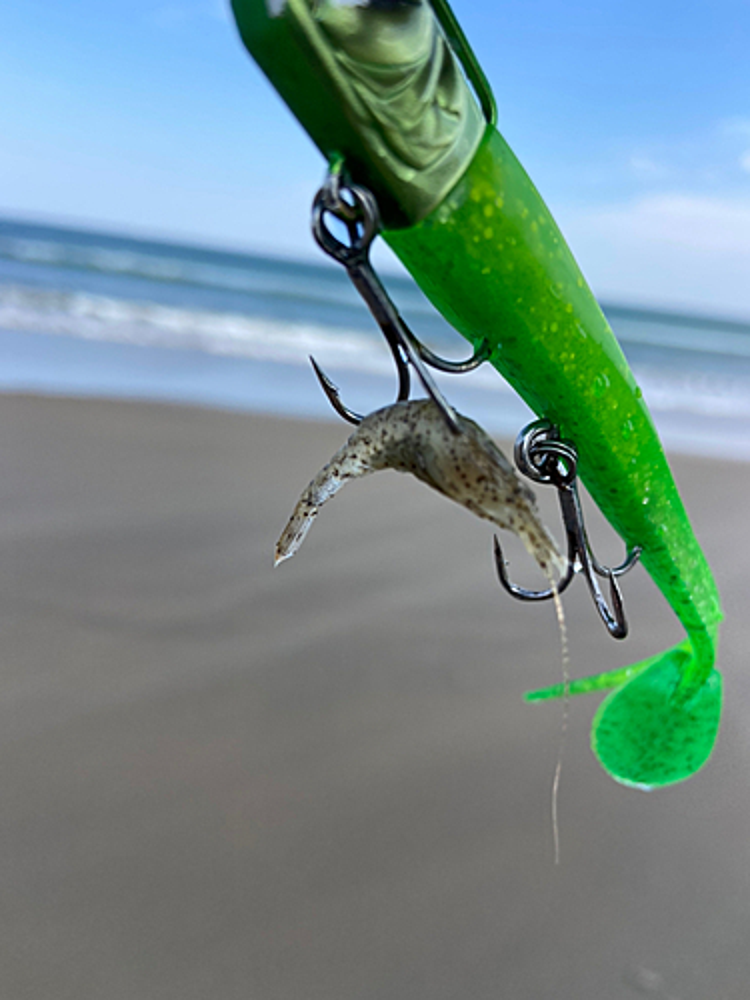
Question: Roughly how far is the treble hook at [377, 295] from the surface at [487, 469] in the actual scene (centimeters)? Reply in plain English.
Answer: Looks like 2.5 centimeters.

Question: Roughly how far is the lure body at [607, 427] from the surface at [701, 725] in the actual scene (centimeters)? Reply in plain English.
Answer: Looks like 8.2 centimeters.

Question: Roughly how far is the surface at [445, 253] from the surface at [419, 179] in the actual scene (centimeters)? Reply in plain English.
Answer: Looks like 1.0 centimeters.

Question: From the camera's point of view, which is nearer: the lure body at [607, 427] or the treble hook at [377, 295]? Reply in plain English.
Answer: The closer one is the treble hook.

